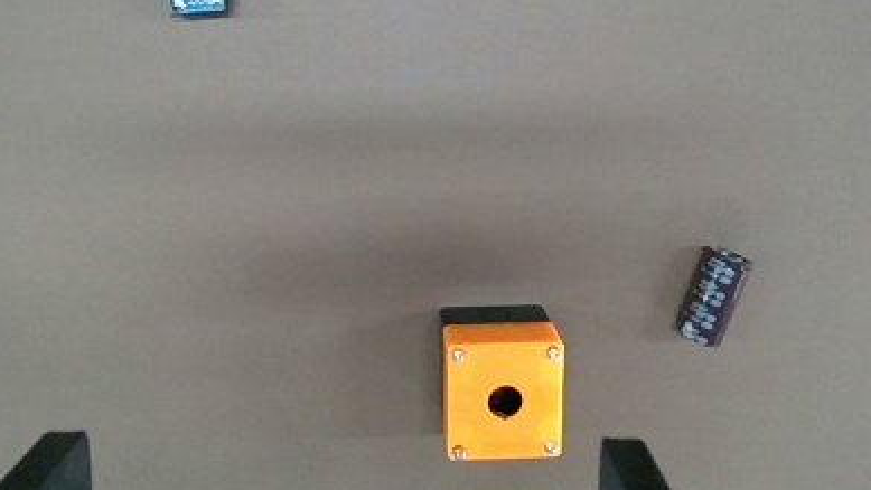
- the orange box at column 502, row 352 left-right relation to gripper: right
- approach-axis distance from the fingertips to the orange box (m): 0.363
